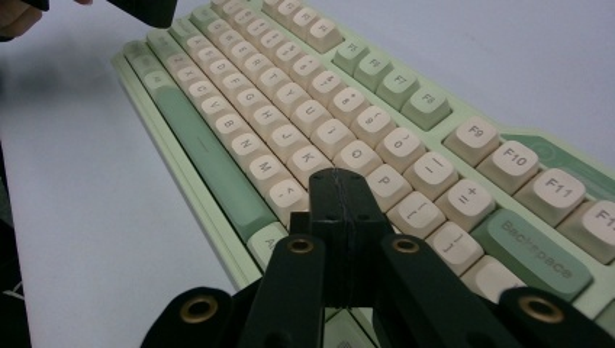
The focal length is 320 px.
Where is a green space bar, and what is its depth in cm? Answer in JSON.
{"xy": [248, 213], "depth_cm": 14.1}
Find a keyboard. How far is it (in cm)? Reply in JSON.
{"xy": [274, 99], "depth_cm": 18.1}
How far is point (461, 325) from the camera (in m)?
0.046
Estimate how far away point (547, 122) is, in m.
0.185
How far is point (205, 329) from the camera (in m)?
0.050
